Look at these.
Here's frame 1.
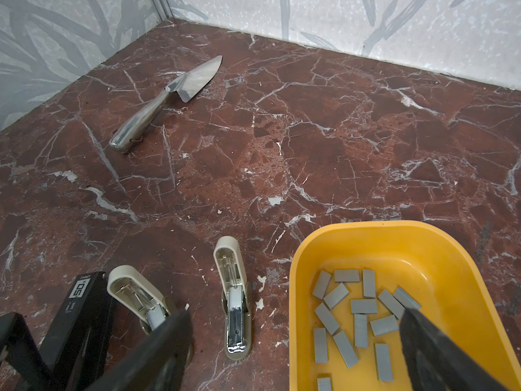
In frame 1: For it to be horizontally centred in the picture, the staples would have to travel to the left.
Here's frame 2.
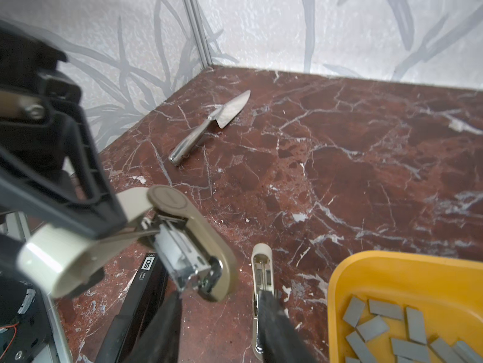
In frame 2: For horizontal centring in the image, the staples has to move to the left.
